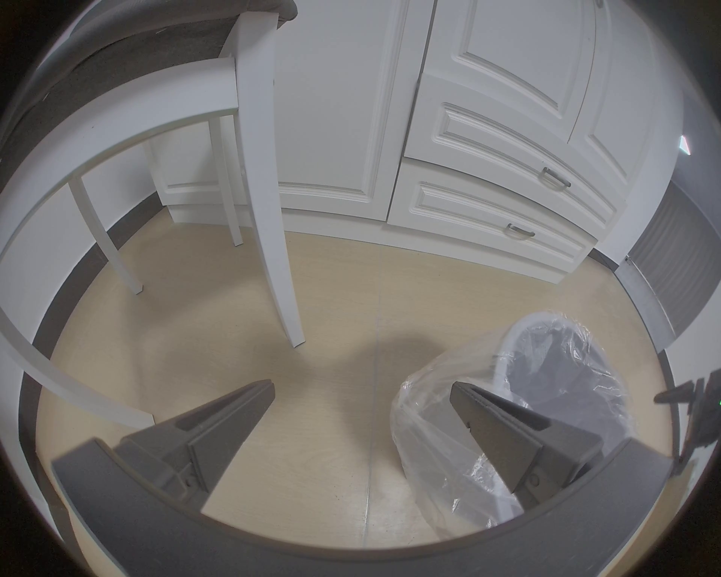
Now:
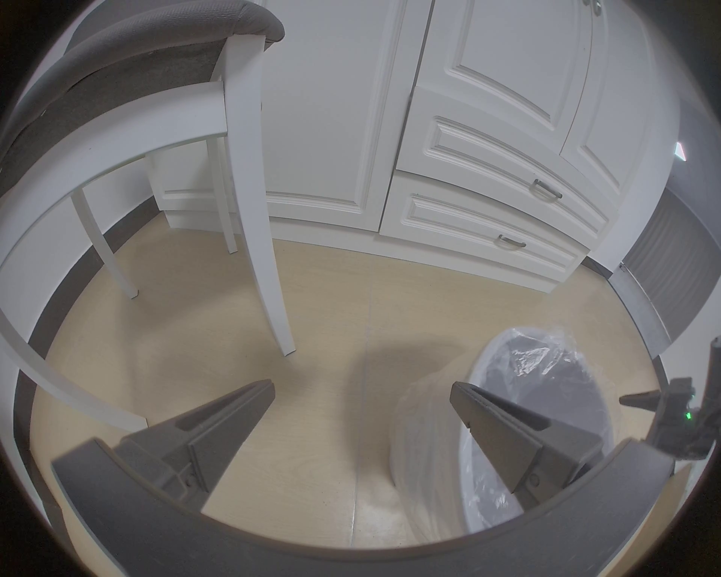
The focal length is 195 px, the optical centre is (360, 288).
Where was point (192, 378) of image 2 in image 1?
[200, 371]
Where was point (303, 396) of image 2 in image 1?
[313, 387]
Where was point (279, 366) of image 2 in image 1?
[288, 358]
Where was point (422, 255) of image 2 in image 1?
[430, 245]
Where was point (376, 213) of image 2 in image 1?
[383, 202]
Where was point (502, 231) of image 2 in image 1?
[511, 220]
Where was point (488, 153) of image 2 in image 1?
[497, 140]
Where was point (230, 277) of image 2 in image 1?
[236, 269]
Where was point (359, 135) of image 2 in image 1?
[366, 122]
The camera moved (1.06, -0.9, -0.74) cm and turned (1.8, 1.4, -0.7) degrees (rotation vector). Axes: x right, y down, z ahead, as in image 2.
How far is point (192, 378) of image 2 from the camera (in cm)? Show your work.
Match in image 1: (200, 371)
Lens distortion: too large to triangulate
Depth by eye ≈ 27.5 cm
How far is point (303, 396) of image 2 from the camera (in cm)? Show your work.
Match in image 1: (313, 387)
Lens distortion: too large to triangulate
Depth by eye ≈ 30.5 cm
